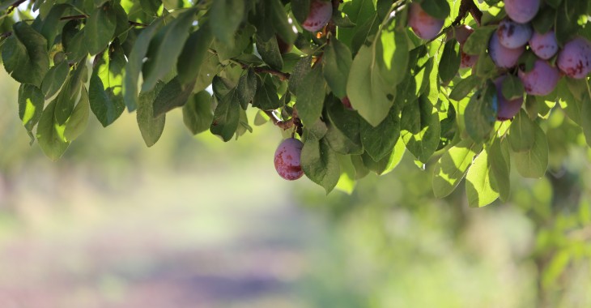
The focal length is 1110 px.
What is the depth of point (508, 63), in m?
1.05
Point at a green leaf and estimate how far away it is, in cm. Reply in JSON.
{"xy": [137, 65], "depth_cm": 93.6}
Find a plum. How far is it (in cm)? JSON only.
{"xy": [504, 103], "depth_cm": 105.8}
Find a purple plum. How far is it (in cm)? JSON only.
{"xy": [289, 159], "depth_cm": 122.3}
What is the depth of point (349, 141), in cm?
111.9
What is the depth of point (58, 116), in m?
1.20
